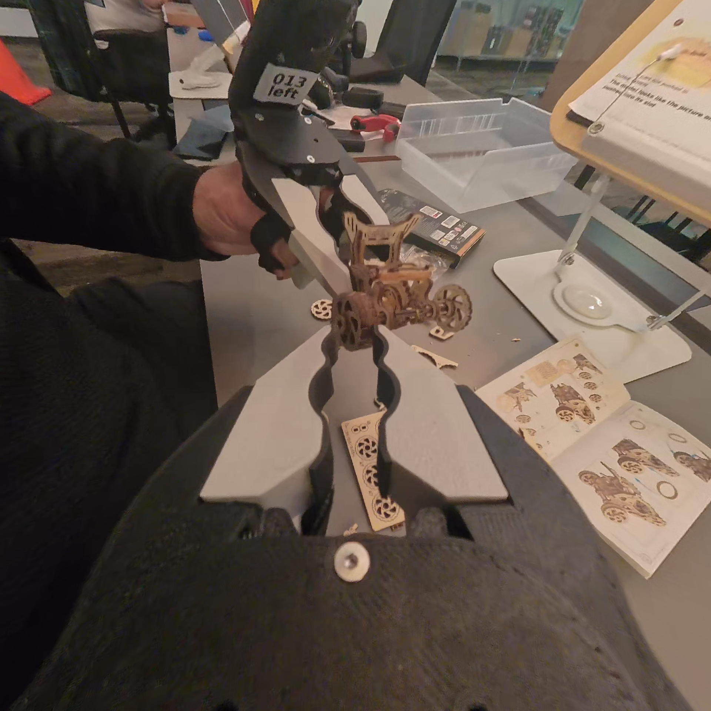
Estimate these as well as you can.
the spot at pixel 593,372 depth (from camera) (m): 0.321
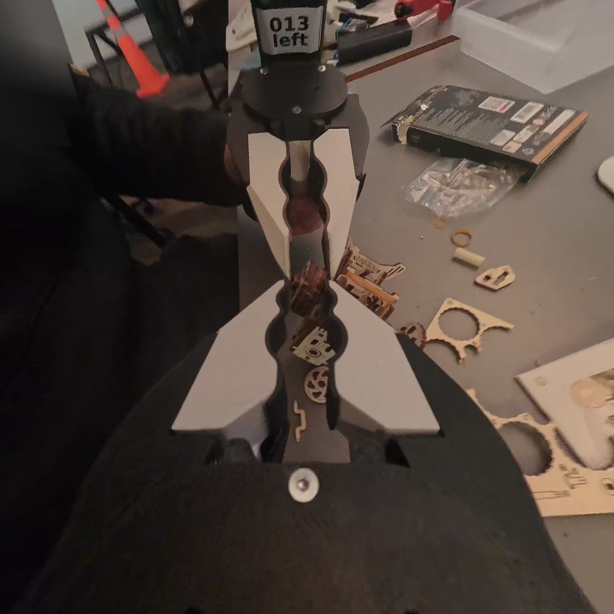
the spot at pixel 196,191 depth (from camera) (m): 0.317
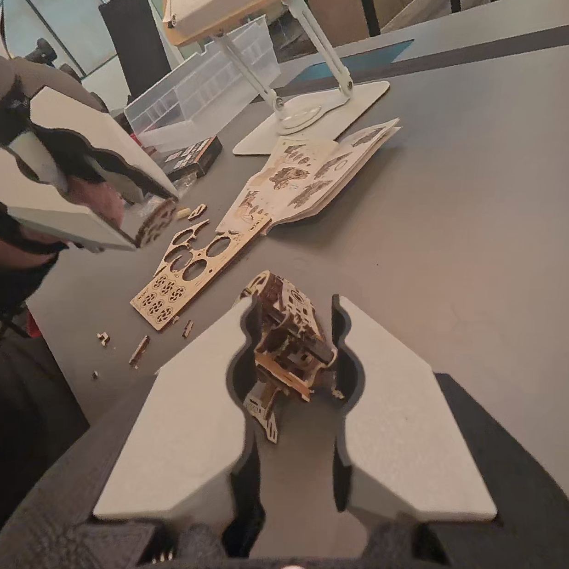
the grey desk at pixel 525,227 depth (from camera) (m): 0.250
